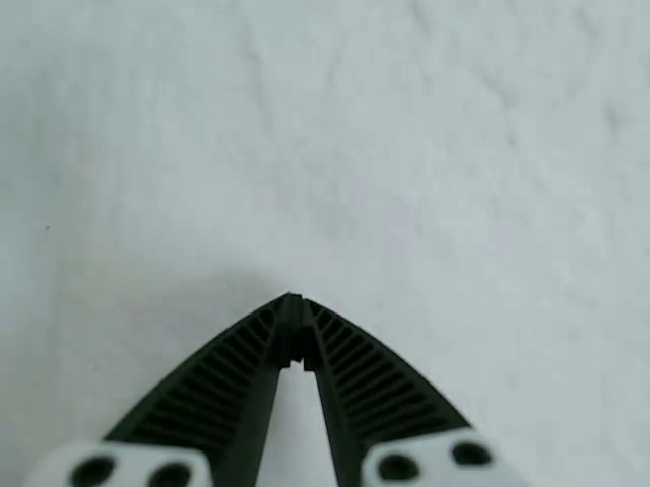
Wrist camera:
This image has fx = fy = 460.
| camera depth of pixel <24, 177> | 0.15 meters |
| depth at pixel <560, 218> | 0.14 meters |
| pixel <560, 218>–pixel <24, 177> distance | 0.18 meters |
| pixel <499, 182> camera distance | 0.15 meters |
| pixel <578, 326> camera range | 0.14 meters |
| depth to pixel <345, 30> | 0.16 meters |
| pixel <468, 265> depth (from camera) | 0.14 meters |
